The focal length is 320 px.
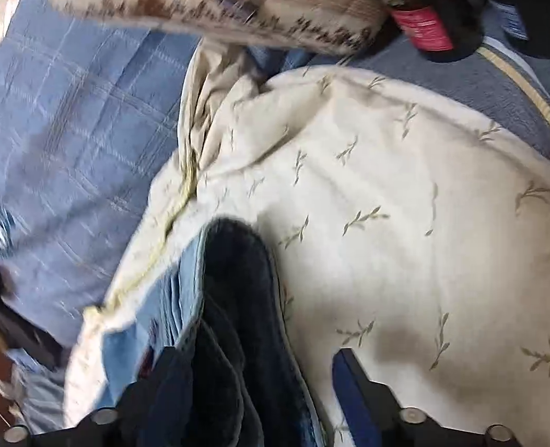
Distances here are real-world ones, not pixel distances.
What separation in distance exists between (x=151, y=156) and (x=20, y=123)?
256 mm

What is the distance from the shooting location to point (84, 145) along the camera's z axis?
406 millimetres

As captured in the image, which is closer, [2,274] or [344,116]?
[344,116]

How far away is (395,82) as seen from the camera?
165 millimetres

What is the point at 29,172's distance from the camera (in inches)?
16.69

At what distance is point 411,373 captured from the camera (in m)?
0.111

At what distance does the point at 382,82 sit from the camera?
0.559 ft

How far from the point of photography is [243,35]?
8.74 inches

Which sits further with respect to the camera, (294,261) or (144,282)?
(144,282)

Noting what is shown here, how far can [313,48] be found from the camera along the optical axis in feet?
0.741

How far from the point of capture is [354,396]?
0.281 ft

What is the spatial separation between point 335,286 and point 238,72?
27.8cm

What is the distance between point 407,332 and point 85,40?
483 millimetres

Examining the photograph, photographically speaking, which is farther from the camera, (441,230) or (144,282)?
(144,282)

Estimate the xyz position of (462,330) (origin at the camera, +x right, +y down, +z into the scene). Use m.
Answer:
(0.073, 0.038, 0.103)

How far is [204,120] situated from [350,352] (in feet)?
1.030

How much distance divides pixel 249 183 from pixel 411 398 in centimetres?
19.7

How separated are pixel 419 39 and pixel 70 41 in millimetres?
434

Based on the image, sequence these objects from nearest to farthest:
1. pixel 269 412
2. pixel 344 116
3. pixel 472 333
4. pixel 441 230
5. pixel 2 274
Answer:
pixel 472 333 < pixel 441 230 < pixel 269 412 < pixel 344 116 < pixel 2 274

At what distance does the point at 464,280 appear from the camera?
10.9cm

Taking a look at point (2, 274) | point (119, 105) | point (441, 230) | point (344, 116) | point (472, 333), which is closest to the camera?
point (472, 333)

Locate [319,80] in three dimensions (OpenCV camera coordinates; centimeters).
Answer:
(2.8, -8.9, 18.5)

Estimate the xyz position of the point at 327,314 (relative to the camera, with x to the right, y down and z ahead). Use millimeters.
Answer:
(27, 45, 154)
